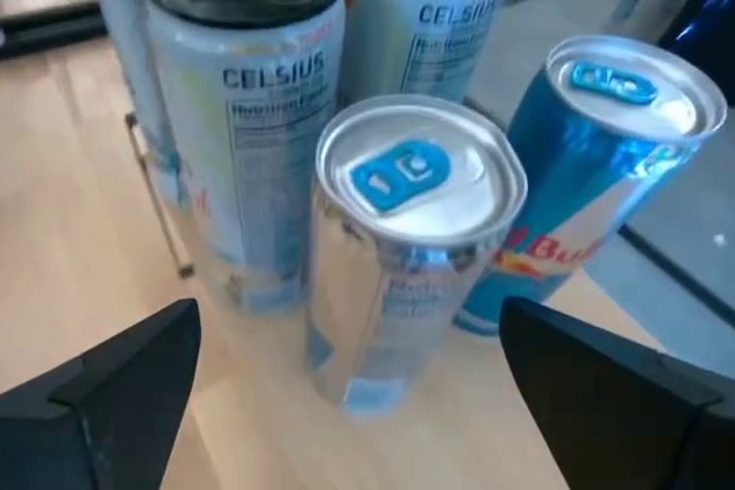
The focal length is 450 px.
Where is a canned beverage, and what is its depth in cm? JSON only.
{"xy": [421, 196], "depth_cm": 10.8}
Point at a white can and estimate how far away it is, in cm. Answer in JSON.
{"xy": [129, 49], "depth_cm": 18.7}
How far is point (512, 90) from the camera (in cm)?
203.1
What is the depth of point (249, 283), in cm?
20.8
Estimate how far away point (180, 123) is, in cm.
13.9
